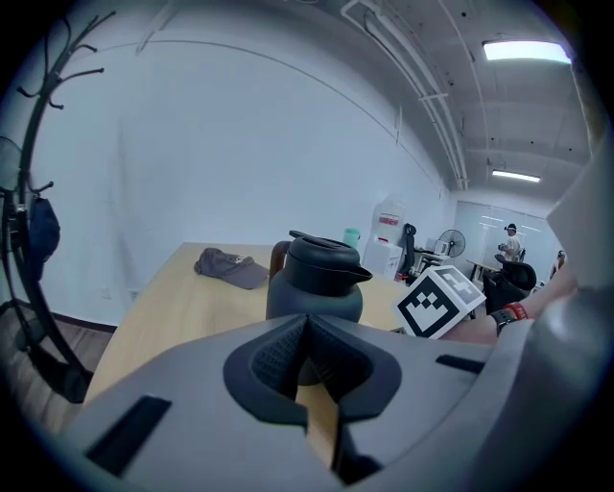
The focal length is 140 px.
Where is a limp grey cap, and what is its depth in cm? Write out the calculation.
Pixel: (242, 272)
Endpoints: (227, 281), (236, 254)
Size in the image = √((236 - 227)² + (281 - 254)²) = 28 px
Actual size ≈ 9.6 cm
Depth = focal length × actual size / size in the image = 140 × 9.6 / 28 = 48.0 cm
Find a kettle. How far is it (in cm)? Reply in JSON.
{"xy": [322, 270], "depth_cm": 15.3}
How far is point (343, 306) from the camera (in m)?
0.157
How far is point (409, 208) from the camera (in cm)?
184.9
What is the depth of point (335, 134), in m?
1.013
